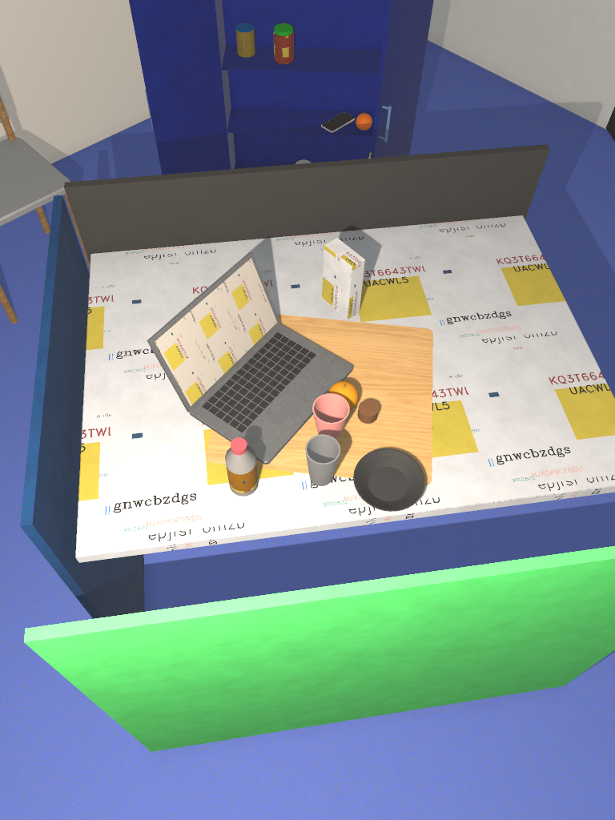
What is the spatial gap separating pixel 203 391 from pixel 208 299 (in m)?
0.20

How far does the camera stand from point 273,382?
1477mm

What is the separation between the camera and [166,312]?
1.61m

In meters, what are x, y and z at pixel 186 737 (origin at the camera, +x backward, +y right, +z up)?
(-1.736, -0.311, -0.846)

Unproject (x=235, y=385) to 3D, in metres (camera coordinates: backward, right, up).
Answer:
(-1.470, -0.157, 0.053)

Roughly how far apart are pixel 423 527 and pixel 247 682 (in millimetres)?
1004

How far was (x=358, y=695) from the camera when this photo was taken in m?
1.62

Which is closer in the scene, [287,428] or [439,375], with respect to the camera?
[287,428]

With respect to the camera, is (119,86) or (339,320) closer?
(339,320)

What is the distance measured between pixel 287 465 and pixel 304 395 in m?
0.17

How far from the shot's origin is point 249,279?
1.47 meters

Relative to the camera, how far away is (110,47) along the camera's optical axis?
10.282 ft

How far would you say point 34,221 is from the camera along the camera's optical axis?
3.04 m

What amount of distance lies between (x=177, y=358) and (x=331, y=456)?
370 mm

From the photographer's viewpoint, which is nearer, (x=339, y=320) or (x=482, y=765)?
(x=339, y=320)

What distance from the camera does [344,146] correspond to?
3227mm

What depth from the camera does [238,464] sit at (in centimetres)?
124.1
